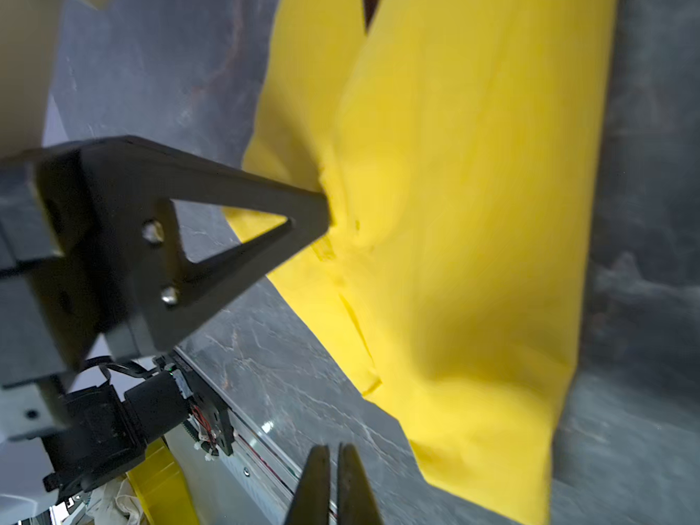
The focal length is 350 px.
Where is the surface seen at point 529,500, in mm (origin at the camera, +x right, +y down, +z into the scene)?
(55, 68, 111)

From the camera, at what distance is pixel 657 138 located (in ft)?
0.24

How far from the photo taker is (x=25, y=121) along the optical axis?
10.4 centimetres

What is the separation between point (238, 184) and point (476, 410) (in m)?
0.10

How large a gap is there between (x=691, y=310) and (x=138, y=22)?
0.29 metres

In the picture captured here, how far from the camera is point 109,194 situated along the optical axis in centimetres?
9.9

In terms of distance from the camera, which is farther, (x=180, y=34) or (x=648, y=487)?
(x=180, y=34)

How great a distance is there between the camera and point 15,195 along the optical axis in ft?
0.24

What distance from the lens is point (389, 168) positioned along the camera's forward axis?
10.6cm

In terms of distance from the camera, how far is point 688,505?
0.09 metres

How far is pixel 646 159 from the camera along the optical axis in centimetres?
7.6

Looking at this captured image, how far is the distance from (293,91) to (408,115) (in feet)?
0.19

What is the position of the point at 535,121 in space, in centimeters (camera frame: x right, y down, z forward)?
(3.9, -2.8, 7.7)

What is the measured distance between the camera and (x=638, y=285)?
0.277 feet

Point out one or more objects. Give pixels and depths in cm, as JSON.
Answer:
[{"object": "paper", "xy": [465, 233], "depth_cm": 9.2}]

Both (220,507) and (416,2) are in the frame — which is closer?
(416,2)

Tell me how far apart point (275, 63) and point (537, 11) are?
0.313ft

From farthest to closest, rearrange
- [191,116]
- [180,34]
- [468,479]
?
[191,116] > [180,34] > [468,479]
